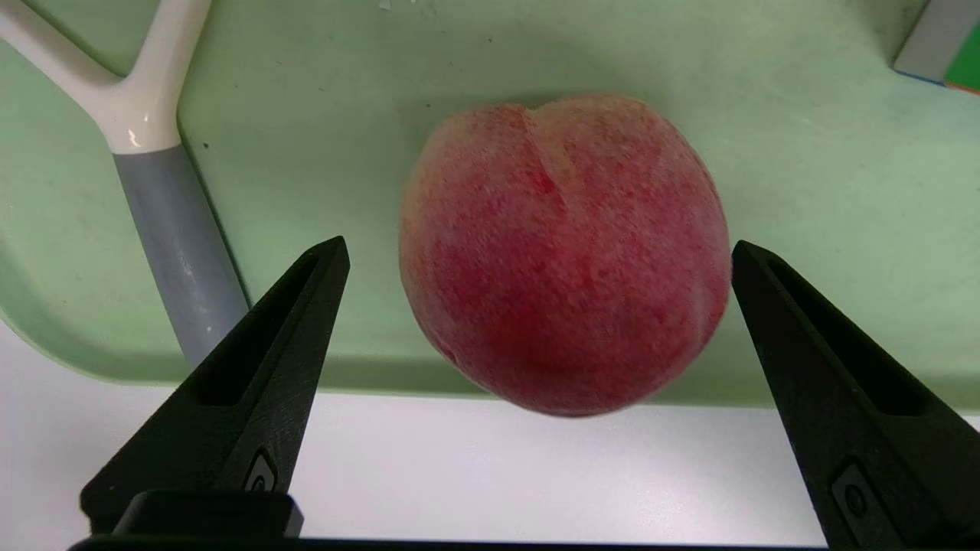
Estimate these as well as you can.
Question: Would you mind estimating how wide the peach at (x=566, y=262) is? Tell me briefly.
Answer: Side to side, the width of the peach at (x=566, y=262) is about 0.060 meters.

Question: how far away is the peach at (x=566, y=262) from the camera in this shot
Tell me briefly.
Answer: The peach at (x=566, y=262) is at a depth of 0.075 meters.

